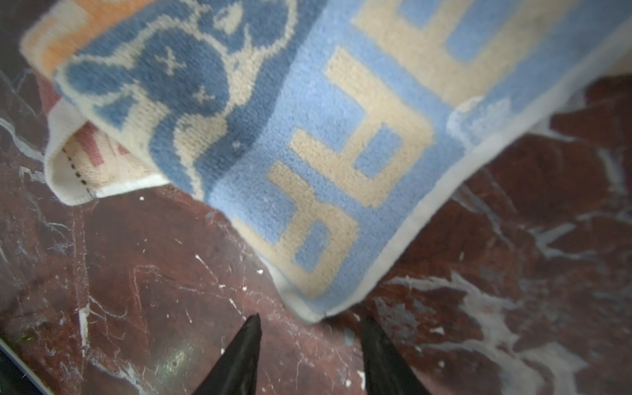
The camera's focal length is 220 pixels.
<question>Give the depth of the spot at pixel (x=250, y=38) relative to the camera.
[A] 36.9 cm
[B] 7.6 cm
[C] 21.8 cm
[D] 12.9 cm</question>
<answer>B</answer>
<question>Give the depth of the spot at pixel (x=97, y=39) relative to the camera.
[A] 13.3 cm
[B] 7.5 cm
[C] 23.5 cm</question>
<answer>B</answer>
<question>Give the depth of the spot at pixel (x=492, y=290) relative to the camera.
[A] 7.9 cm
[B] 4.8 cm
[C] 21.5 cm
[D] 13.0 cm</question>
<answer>A</answer>
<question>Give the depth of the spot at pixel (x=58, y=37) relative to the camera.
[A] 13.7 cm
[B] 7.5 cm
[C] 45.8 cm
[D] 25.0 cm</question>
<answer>B</answer>
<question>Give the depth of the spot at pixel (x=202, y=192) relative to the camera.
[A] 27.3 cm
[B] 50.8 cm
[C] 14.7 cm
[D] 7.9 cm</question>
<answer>D</answer>
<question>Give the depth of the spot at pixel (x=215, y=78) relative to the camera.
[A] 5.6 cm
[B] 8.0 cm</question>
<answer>B</answer>
